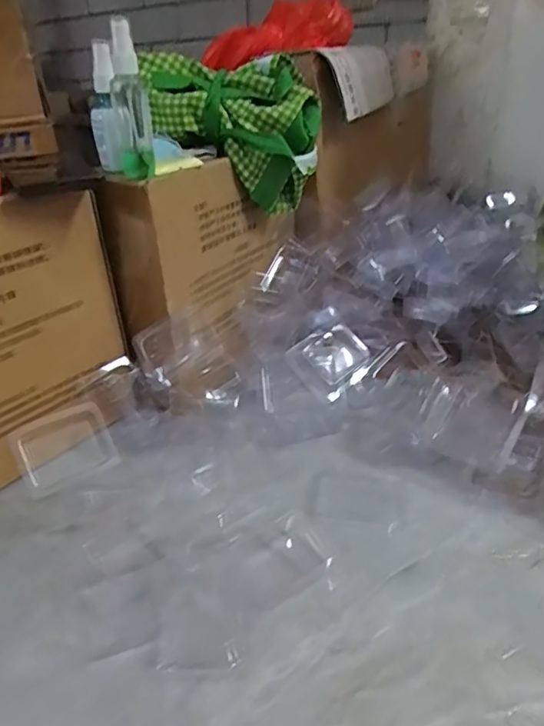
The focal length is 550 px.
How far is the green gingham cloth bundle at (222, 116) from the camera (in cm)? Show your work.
Edge pixels: (151, 124), (320, 124)
Physical span ≈ 19.6 cm
Span in the image = 320 − 151 = 169 px
Depth = focal length × physical span / span in the image = 550 × 19.6 / 169 = 63.8 cm
